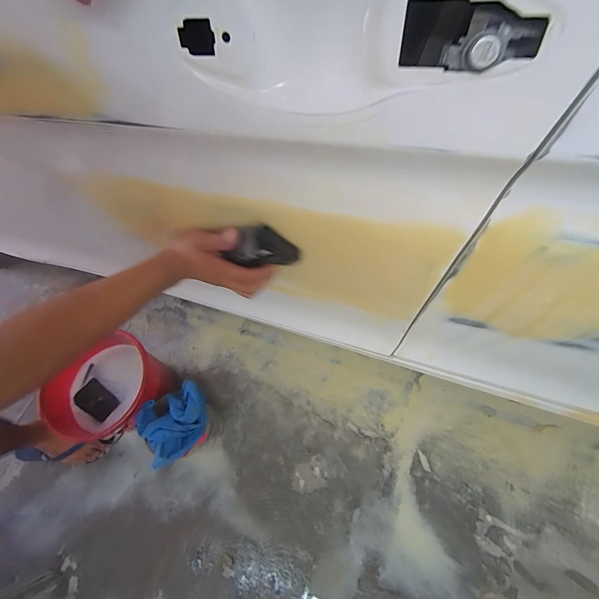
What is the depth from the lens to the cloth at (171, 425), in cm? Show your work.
Opposite edges: (138, 434), (204, 397)
Actual size across the line of sight ≈ 18.9 cm
Apparent size = sqrt((204 - 138)^2 + (434 - 397)^2) = 76 px
Focal length ≈ 330 px
Distance = focal length * actual size / apparent size = 330 * 18.9 / 76 = 82.1 cm
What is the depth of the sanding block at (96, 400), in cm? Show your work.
Opposite edges: (80, 388), (110, 415)
Actual size across the line of sight ≈ 10.9 cm
Apparent size = sqrt((110 - 80)^2 + (415 - 388)^2) = 40 px
Distance = focal length * actual size / apparent size = 330 * 10.9 / 40 = 89.9 cm
